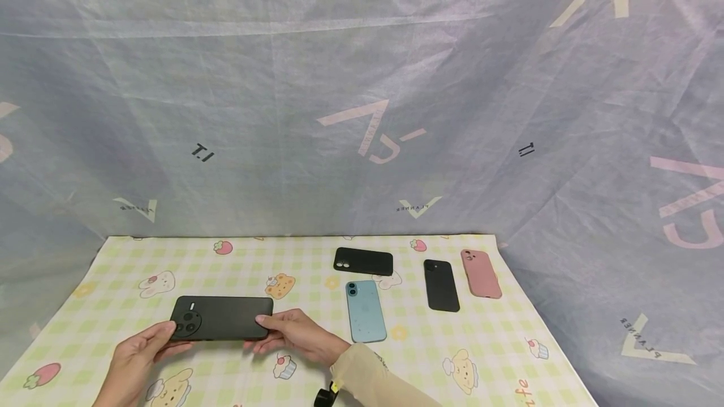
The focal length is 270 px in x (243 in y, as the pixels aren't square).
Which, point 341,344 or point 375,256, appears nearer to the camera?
point 341,344

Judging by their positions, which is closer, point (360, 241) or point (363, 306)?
point (363, 306)

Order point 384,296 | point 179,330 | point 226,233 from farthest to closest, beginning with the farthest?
point 226,233 → point 384,296 → point 179,330

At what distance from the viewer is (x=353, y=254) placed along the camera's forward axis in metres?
0.693

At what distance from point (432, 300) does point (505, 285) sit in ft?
0.667

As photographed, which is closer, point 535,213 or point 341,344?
point 341,344

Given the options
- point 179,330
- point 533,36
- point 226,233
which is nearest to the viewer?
point 533,36

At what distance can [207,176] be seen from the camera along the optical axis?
48.8 centimetres

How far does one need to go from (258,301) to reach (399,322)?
290 mm

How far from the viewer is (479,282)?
0.668 meters

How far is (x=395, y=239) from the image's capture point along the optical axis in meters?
0.761

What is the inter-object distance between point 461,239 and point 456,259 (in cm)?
8.9

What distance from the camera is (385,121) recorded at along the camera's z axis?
438mm

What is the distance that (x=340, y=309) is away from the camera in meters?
0.582

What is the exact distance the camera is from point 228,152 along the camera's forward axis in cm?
45.2

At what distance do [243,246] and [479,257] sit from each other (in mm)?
623

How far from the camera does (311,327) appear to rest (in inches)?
17.94

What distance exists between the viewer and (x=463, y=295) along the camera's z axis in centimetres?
63.5

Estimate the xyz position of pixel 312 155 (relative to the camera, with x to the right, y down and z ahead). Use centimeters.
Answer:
(-8.5, -9.3, 47.3)

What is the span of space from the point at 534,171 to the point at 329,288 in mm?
546

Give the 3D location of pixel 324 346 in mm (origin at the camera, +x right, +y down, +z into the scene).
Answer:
(-60, 259, 437)

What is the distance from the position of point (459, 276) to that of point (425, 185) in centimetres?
27.5

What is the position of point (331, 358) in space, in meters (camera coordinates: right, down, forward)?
(-0.048, 0.281, 0.436)
